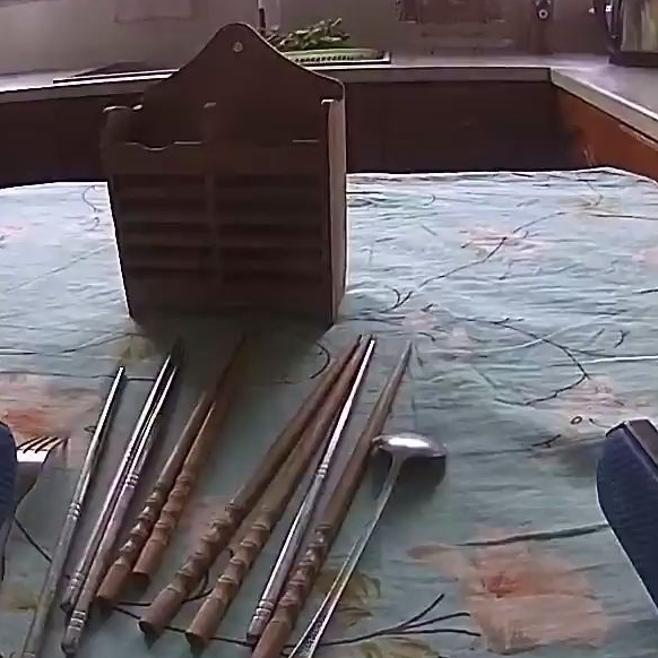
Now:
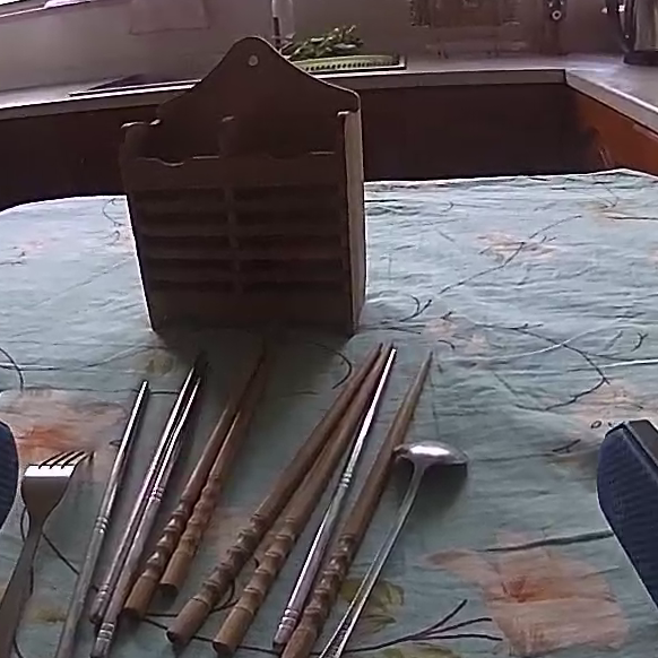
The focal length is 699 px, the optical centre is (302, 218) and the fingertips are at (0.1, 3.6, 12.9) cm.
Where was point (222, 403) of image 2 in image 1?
[198, 391]
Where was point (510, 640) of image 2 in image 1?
[488, 636]
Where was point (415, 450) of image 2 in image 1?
[393, 442]
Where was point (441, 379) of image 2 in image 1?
[421, 371]
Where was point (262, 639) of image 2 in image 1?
[236, 630]
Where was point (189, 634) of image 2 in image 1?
[162, 624]
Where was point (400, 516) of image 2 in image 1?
[377, 508]
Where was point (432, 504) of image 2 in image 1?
[410, 497]
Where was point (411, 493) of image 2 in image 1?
[388, 486]
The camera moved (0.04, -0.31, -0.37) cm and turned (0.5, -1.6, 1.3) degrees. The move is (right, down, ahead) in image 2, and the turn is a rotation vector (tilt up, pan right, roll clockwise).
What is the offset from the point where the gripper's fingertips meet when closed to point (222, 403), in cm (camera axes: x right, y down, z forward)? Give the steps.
Same point in image 1: (198, 391)
Lens distortion: small
With the camera's turn undone = (198, 391) rotated by (-0.5, 1.6, -1.3) degrees = (222, 399)
Parallax in y = 399 − 403 = -4 px, too small to triangulate
Depth by eye ≈ 37.0 cm
Right of the camera ≈ -4.4 cm
Down from the camera ≈ 10.1 cm
From the fingertips = (right, down, depth) − fingertips = (-4.4, 10.1, 37.0) − (0.1, 3.6, 12.9) = (-4.5, 6.5, 24.1) cm
Between the fingers? no
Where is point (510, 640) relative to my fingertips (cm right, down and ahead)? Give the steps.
Same point in image 1: (488, 636)
Lens distortion: too large to triangulate
Depth by eye ≈ 19.7 cm
Right of the camera ≈ 7.0 cm
Down from the camera ≈ 14.3 cm
From the fingertips = (right, down, depth) − fingertips = (7.0, 14.3, 19.7) − (0.1, 3.6, 12.9) = (6.9, 10.7, 6.8) cm
Between the fingers? no
